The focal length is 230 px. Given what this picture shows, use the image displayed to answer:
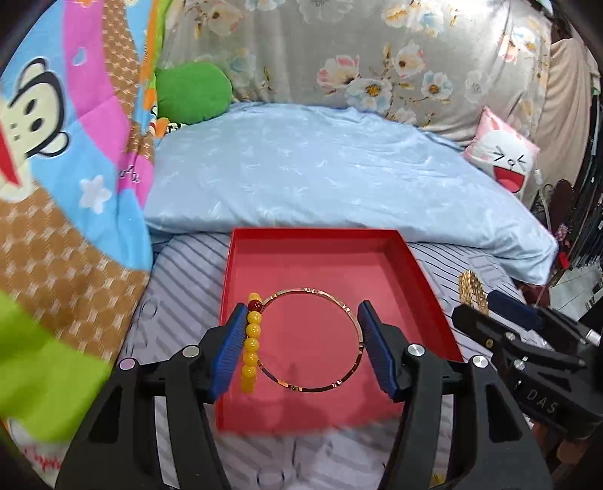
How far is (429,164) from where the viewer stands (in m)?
0.643

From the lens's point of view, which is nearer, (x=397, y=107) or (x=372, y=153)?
(x=372, y=153)

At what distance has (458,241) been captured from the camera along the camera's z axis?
0.389m

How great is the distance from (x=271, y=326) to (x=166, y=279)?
160 millimetres

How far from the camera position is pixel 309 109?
86.1cm

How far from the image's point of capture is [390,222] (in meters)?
0.369

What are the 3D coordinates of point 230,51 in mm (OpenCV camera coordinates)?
(-295, -800, 675)

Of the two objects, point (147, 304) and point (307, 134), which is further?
point (307, 134)

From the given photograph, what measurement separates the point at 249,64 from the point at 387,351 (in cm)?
106.0

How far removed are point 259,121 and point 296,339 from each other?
2.418 ft

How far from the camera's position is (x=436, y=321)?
8.90 inches

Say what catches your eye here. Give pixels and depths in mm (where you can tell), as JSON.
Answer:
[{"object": "pink-and-white face pillow", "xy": [503, 161]}, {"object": "thin gold bangle", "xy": [353, 320]}, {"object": "yellow bead bracelet", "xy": [251, 343]}, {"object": "pale blue quilt", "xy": [320, 169], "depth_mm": 475}, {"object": "green cushion", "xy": [192, 92], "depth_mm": 638}, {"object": "red tray", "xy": [414, 264], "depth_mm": 284}]

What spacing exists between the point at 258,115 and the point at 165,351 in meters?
0.835

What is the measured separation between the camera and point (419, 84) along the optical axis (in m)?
0.780

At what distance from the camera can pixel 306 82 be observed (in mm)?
823

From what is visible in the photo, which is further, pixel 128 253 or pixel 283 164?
pixel 283 164

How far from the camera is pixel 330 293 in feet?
0.965

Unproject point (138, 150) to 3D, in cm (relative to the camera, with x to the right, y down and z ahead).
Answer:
(-34.7, -20.1, 37.2)
